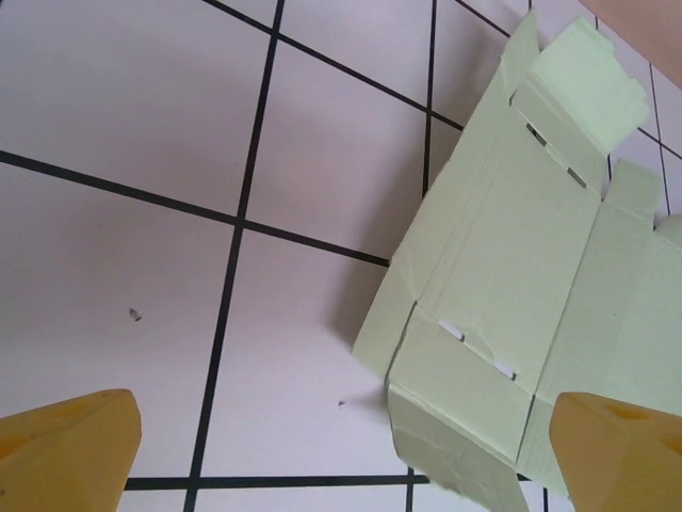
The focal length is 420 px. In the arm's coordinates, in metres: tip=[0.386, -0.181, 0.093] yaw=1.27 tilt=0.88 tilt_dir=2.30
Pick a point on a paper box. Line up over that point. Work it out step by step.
Paper box: at (529, 288)
Where the gripper would land: (229, 394)
Error right in the image ≈ 0.187 m
Error up in the image ≈ 0.059 m
Image right, in the arm's axes = (cos(yaw), sin(yaw)) = (cos(1.27), sin(1.27)) = (0.296, 0.955)
Image up, in the arm's axes = (-sin(yaw), cos(yaw)) = (-0.955, 0.296)
Move = error right · image right + error up · image up = 0.187 · (0.296, 0.955) + 0.059 · (-0.955, 0.296) = (-0.001, 0.196) m
New position = tip + move = (0.386, -0.181) + (-0.001, 0.196) = (0.385, 0.015) m
Distance to move = √((-0.001)² + 0.196²) = 0.196 m
Already lined up (within 0.02 m)? 0.196 ≥ 0.02, so no
